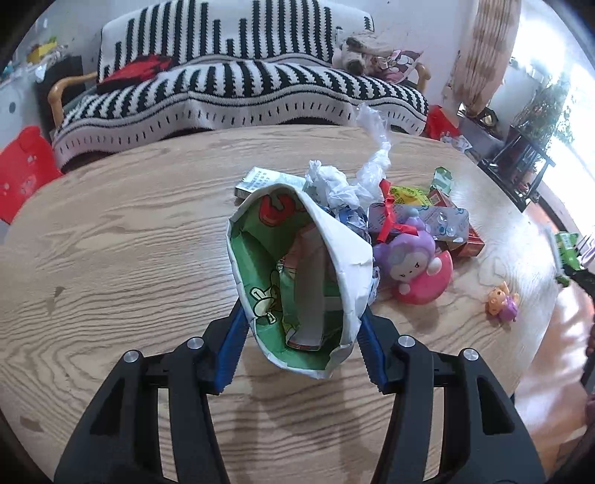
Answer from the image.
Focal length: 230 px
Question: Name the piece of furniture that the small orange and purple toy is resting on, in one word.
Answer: Table

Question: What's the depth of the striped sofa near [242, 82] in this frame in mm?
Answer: 592 millimeters

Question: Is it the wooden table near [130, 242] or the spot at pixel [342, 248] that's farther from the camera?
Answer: the wooden table near [130, 242]

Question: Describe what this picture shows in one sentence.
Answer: A black and blue gripper holds an open paper bag with a green inside over a wooden table with a purple toy and other small items on it, in front of a sofa with a black and white patterned cover.

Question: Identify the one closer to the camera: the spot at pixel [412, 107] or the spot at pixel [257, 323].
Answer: the spot at pixel [257, 323]

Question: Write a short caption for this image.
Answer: Gripper holding an open bag at a table

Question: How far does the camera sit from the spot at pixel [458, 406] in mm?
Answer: 46 millimeters

